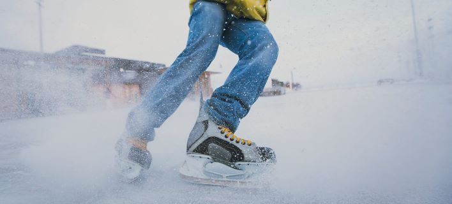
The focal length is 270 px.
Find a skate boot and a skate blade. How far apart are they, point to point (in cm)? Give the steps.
Skate boot: pixel (224, 157), depth ≈ 85.5 cm
Skate blade: pixel (224, 175), depth ≈ 81.7 cm
Difference across the image ≈ 4.9 cm
Depth difference = 85.5 - 81.7 = 3.8 cm
Distance = √(difference across the image² + depth difference²) = √(4.9² + 3.8²) = 6.2 cm
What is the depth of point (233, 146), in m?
0.85
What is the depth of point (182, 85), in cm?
90.7
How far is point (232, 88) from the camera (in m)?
0.94
